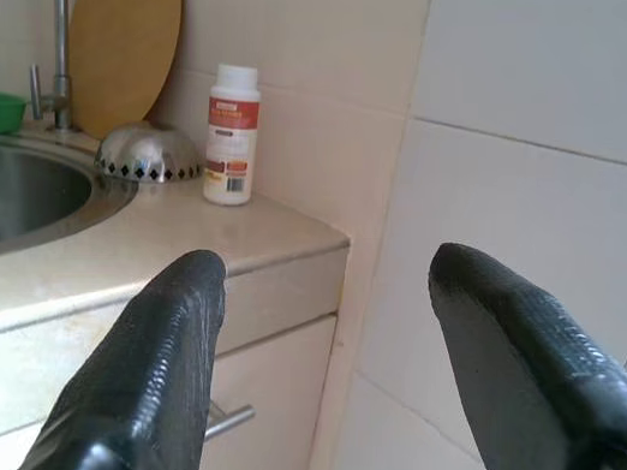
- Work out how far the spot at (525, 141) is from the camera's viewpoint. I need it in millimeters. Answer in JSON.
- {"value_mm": 332}
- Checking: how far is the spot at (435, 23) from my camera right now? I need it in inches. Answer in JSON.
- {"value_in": 14.4}
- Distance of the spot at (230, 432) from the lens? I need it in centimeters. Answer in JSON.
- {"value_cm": 42.1}
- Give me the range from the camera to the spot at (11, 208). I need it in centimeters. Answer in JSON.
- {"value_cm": 55.9}
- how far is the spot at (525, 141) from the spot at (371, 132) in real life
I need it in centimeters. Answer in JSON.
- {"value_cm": 12.7}
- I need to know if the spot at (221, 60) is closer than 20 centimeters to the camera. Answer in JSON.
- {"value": false}
